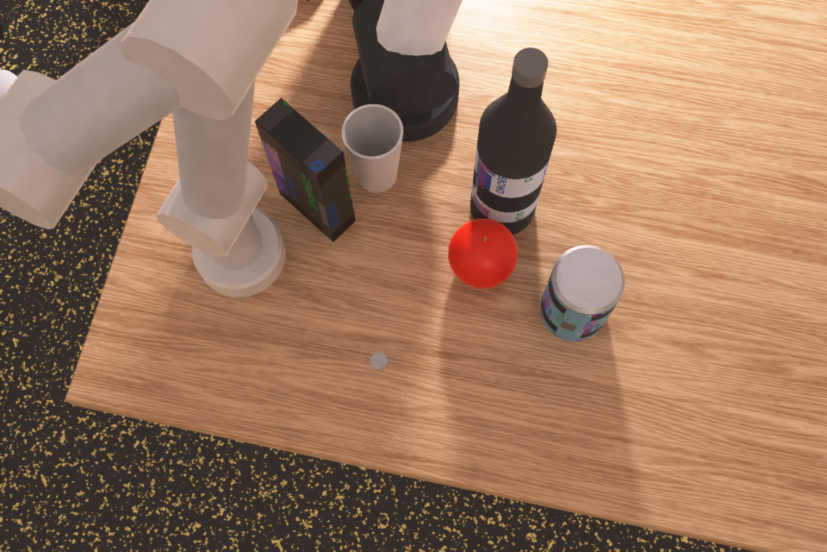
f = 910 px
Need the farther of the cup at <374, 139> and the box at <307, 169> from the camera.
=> the cup
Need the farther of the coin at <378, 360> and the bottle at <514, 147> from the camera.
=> the coin
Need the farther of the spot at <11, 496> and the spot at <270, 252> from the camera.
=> the spot at <11, 496>
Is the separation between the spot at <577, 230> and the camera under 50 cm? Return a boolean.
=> False
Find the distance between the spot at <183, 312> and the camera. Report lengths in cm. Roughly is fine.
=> Roughly 103 cm.
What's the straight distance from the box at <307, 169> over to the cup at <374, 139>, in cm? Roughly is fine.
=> My estimate is 17 cm.
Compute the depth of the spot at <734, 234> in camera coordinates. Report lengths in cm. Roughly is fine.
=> Looks like 105 cm.
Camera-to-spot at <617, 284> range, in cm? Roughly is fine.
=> The camera is 92 cm from the spot at <617, 284>.
